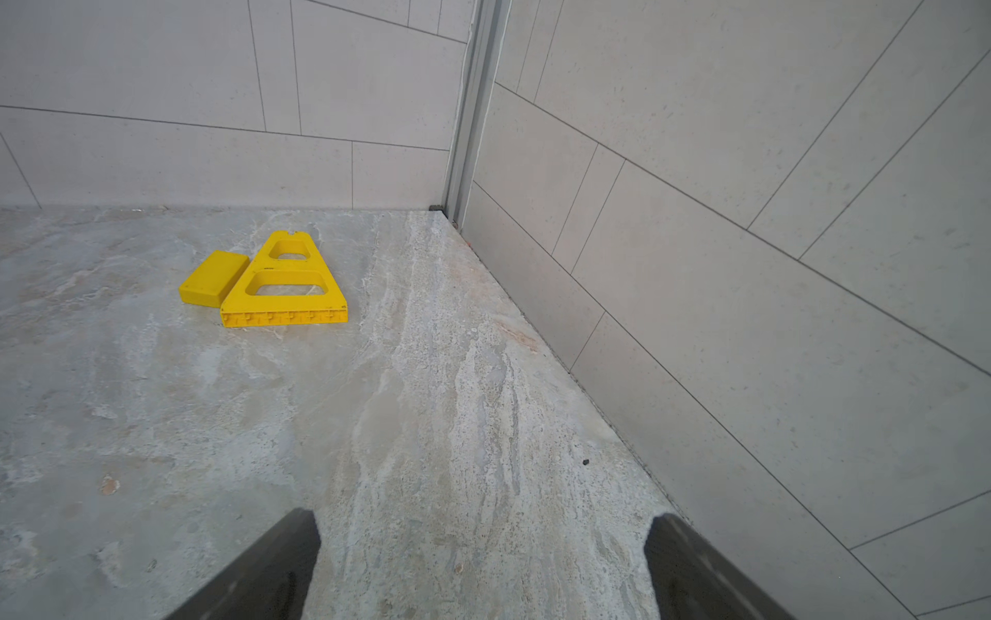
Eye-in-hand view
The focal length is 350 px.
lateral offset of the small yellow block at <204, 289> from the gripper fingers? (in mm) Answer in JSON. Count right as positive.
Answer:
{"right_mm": -242}
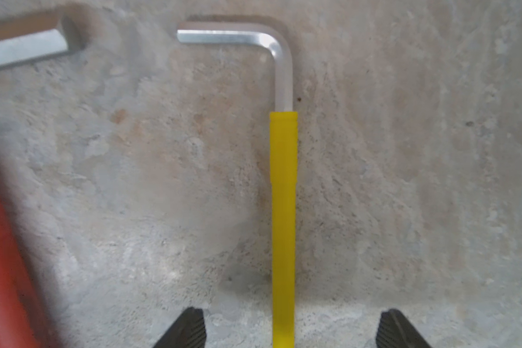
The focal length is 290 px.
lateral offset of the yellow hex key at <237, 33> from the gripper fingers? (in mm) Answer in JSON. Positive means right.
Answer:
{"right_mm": -19}
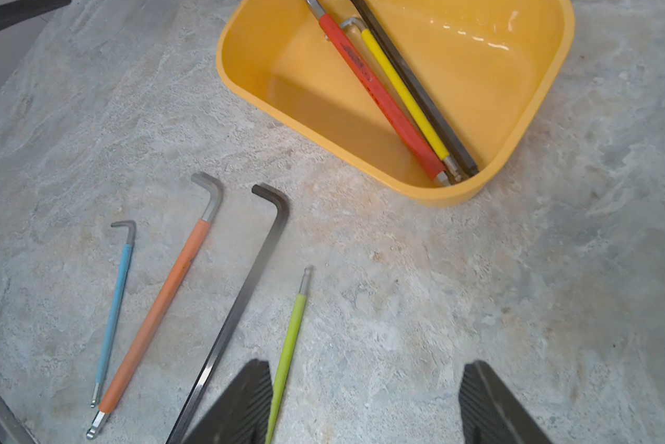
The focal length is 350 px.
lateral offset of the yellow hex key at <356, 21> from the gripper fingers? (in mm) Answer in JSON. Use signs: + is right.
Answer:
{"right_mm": -13}
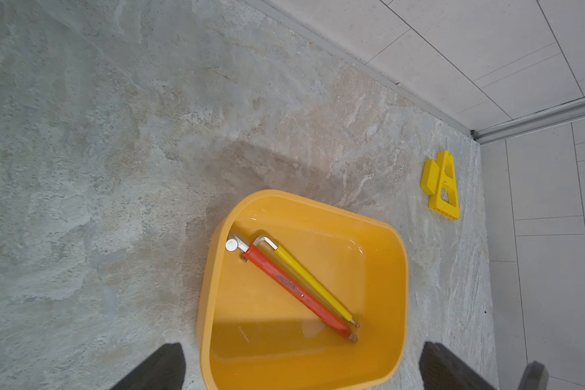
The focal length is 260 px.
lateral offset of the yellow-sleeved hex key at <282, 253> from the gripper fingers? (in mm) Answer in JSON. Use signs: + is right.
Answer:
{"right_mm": -23}
